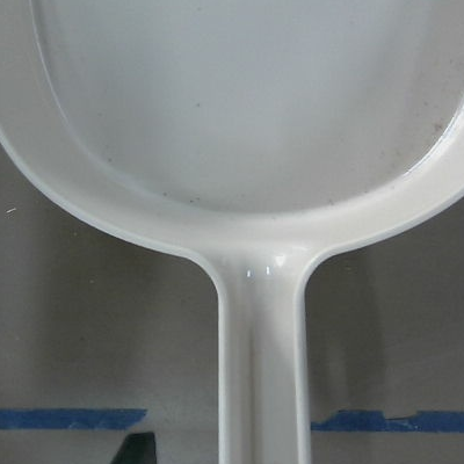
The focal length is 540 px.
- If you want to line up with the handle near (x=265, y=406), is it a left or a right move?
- Left
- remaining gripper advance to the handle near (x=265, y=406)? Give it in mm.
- 19 millimetres
